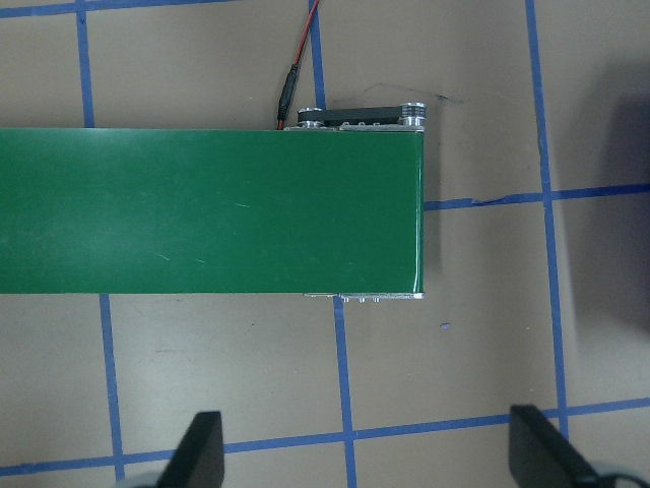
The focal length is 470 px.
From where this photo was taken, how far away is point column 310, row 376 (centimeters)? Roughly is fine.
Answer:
Depth: 51 centimeters.
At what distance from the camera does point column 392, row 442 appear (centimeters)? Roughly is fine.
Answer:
The camera is 51 centimeters from point column 392, row 442.
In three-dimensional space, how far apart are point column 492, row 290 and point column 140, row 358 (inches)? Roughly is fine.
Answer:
Roughly 15 inches in a straight line.
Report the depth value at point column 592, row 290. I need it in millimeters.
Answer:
523 millimeters.
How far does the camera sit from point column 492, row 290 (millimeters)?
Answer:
517 millimeters from the camera.
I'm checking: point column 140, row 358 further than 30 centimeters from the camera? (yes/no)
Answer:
Yes.
